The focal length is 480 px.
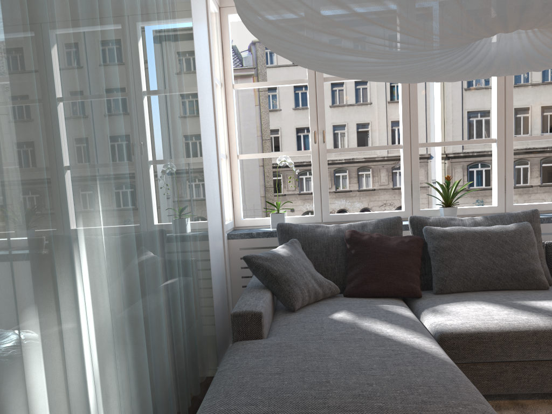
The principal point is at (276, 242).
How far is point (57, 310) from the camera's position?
1.11 meters

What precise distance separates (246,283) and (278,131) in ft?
192

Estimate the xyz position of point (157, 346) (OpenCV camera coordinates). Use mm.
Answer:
(-448, 394, 1807)

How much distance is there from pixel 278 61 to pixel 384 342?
6114 cm

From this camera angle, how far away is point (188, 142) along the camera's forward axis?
245 cm

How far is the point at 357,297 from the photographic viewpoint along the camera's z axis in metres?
2.83

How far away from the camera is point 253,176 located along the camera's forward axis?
200 ft

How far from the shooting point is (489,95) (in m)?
48.3

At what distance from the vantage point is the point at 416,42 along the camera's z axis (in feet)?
3.77

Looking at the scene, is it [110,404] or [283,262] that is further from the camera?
[283,262]

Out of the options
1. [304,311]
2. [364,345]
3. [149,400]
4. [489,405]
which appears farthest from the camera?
[304,311]

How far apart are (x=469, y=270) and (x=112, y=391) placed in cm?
216

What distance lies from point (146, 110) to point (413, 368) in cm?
139

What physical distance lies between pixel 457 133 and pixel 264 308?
52.9 metres

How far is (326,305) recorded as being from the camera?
8.79 feet

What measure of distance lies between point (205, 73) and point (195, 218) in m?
1.02

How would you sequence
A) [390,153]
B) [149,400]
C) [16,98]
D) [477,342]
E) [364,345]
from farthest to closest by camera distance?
[390,153], [477,342], [364,345], [149,400], [16,98]

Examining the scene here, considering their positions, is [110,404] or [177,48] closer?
[110,404]

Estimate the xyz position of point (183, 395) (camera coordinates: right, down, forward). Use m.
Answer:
(-0.41, 0.68, 2.11)

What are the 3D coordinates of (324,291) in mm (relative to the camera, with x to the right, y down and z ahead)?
(283, 284, 2793)

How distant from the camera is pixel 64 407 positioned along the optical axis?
1127 mm

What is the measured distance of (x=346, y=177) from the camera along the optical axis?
58098 mm

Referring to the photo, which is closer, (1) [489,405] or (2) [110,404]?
(2) [110,404]
